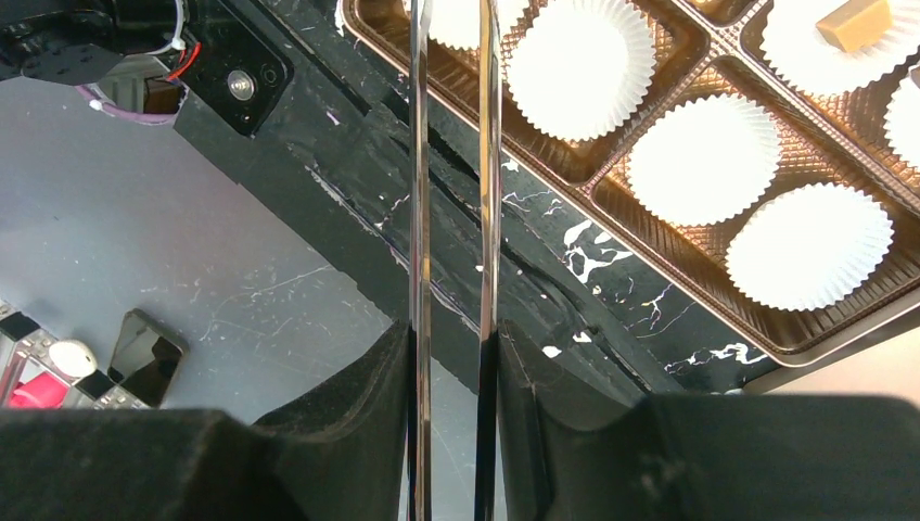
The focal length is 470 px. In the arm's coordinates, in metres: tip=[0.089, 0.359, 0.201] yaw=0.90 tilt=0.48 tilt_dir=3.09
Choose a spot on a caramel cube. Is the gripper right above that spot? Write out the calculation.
Caramel cube: pixel (854, 26)
Going straight down, the gripper lands at: (536, 164)
Offset right in the picture ≈ 0.142 m
Offset up in the picture ≈ 0.083 m
Picture right, in the arm's axes = (cos(yaw), sin(yaw)) = (cos(0.90), sin(0.90)) = (0.622, 0.783)
Picture up, in the arm's axes = (-sin(yaw), cos(yaw)) = (-0.783, 0.622)
Move = offset right × picture right + offset up × picture up = 0.142 × (0.622, 0.783) + 0.083 × (-0.783, 0.622) = (0.023, 0.163) m
Target = tip + move = (0.089, 0.359) + (0.023, 0.163) = (0.112, 0.522) m
Distance to move = √(0.023² + 0.163²) = 0.165 m
Lined up (within 0.02 m)? 0.165 ≥ 0.02, so no
